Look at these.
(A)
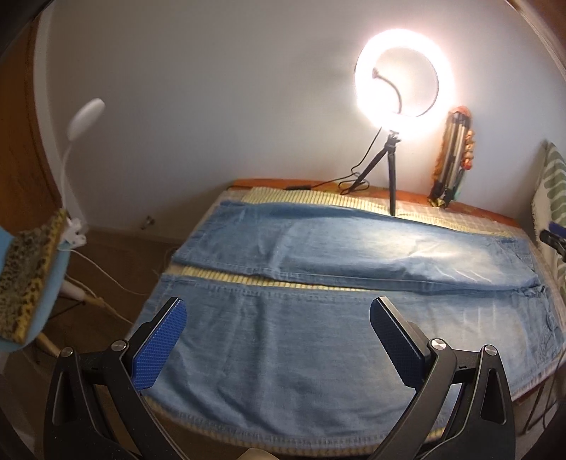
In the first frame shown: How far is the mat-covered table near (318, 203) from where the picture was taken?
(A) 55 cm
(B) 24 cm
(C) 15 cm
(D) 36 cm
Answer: (A)
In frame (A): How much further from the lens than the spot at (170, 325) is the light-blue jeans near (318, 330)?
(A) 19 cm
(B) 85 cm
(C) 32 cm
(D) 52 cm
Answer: (A)
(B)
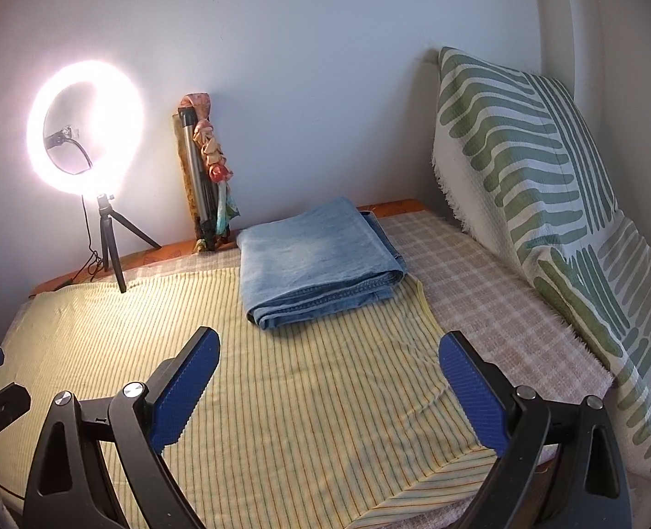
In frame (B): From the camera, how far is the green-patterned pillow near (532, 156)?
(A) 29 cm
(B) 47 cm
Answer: (B)
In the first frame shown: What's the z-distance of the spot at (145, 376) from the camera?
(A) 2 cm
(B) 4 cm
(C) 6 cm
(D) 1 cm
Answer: (C)
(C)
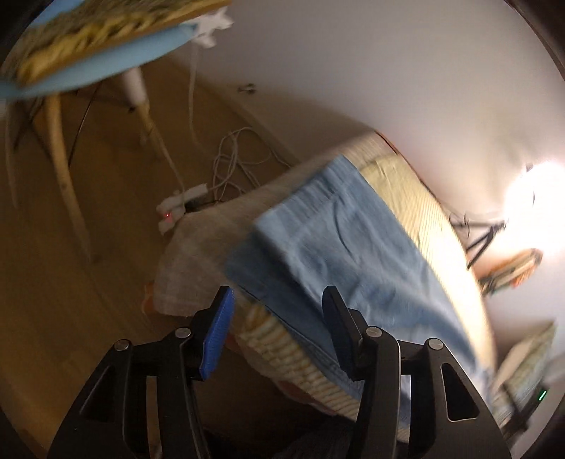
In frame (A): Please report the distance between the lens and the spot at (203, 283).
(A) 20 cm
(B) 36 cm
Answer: (B)
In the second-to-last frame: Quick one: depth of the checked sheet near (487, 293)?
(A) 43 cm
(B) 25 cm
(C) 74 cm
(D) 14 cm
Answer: (A)
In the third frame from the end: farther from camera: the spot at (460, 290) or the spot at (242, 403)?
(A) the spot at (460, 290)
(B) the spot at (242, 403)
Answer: (A)
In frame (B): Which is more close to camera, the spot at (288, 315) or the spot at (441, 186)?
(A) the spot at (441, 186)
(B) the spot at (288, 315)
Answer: (B)
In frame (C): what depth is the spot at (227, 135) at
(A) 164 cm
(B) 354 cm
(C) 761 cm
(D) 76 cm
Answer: (D)
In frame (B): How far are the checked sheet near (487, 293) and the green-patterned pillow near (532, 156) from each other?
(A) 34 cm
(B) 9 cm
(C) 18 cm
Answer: (A)
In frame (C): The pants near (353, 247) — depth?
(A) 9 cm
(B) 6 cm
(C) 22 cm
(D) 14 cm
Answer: (C)
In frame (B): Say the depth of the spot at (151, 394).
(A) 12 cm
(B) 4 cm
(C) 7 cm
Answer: (C)
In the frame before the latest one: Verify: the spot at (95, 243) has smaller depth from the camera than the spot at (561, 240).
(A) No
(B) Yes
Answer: (A)
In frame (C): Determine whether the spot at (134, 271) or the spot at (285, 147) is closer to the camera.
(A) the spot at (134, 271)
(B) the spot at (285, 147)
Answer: (A)
